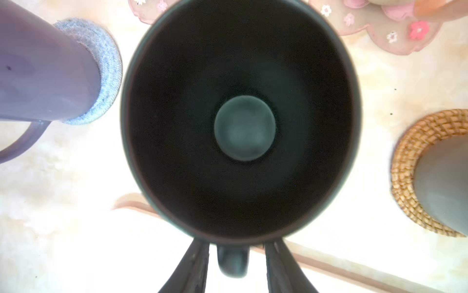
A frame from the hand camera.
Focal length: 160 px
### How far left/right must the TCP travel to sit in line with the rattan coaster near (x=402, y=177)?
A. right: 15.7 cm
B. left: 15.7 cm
A

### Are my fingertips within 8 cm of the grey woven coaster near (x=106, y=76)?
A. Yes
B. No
B

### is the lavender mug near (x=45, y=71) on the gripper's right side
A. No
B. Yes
A

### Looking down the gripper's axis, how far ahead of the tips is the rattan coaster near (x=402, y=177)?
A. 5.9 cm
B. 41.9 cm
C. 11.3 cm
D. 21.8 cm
A

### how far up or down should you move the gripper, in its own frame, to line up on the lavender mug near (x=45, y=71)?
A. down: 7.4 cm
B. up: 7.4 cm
B

